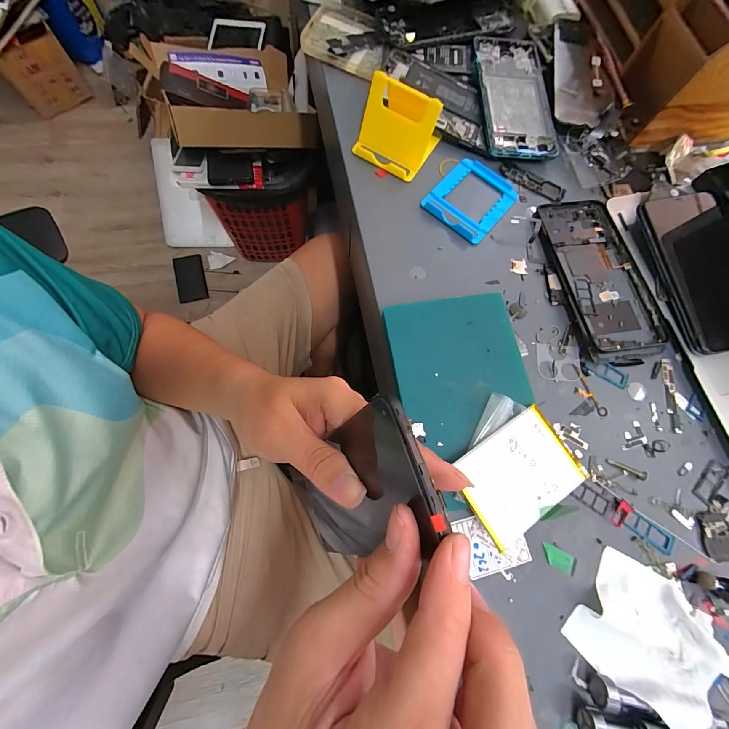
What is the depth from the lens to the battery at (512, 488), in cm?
23.6
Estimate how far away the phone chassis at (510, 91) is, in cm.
35.4
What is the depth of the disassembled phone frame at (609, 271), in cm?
30.7
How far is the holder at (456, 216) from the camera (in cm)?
32.8
